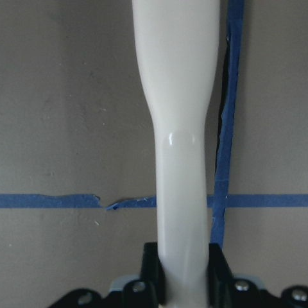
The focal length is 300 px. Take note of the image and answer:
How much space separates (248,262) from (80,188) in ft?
0.444

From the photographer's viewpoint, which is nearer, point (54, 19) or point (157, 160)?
point (157, 160)

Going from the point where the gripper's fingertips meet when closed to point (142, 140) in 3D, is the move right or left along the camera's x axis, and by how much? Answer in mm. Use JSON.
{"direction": "left", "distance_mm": 23}

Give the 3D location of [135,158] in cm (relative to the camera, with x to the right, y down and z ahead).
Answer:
(-1.2, 0.3, 19.7)

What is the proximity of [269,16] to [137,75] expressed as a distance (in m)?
0.088

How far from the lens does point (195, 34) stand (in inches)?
5.38

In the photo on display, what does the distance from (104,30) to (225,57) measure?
0.075 m

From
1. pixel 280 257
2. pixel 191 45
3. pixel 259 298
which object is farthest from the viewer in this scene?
pixel 280 257

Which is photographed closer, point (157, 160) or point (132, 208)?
point (157, 160)

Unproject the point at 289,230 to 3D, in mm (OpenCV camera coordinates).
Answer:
(100, 56, 216)

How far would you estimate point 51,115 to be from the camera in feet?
0.614

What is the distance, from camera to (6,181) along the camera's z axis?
0.644ft

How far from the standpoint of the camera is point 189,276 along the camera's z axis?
0.441 ft

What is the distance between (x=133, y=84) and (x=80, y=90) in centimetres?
3.3

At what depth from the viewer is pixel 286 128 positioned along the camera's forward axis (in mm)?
197

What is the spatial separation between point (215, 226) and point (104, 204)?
80mm

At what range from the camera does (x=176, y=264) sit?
0.443 ft

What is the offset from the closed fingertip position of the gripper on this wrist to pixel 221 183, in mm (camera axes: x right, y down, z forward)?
(31, -39, 44)

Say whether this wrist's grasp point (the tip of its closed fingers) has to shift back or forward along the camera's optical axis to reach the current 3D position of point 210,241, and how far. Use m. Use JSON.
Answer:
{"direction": "forward", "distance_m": 0.055}

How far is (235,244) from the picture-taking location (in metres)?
0.216

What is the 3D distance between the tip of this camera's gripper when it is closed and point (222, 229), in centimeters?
6.3

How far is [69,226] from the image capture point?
206 mm

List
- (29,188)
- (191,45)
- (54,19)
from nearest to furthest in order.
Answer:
(191,45) → (54,19) → (29,188)

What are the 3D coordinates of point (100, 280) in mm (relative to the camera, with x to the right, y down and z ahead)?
(-39, 93, 218)

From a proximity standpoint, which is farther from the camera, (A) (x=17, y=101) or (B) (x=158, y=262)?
(A) (x=17, y=101)

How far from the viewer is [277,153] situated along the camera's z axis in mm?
201

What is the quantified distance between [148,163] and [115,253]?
0.234 feet
